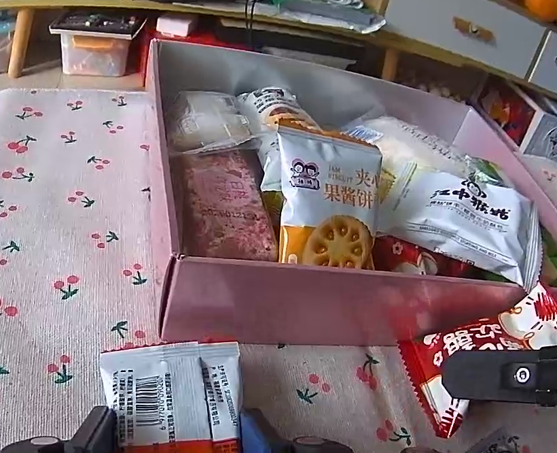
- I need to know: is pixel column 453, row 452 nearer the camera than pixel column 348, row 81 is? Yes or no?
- Yes
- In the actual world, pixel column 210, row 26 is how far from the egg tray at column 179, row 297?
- I can't spot any egg tray.
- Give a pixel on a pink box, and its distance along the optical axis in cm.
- column 316, row 309, 18.9 cm
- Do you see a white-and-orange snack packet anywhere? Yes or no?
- Yes
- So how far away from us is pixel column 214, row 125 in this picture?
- Around 22.7 cm.
